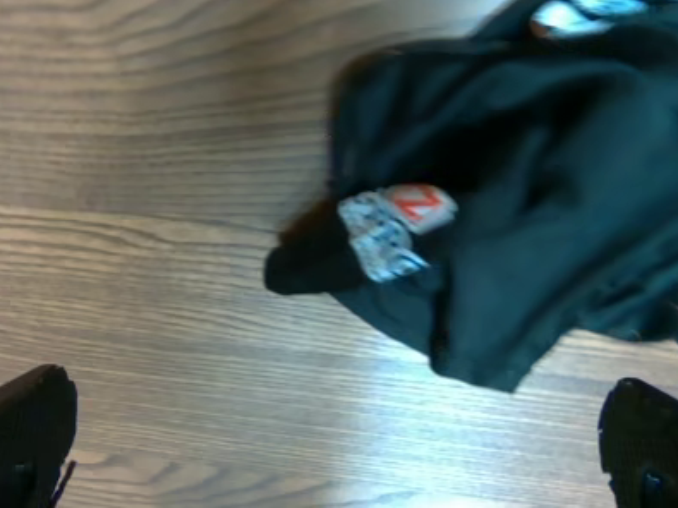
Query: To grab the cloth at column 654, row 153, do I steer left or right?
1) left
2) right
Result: 2
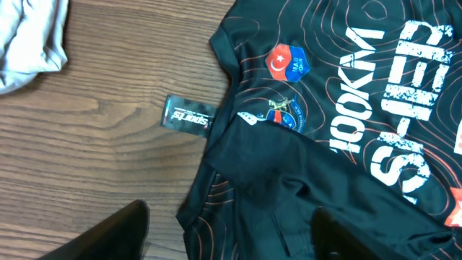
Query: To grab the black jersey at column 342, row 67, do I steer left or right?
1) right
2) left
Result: 1
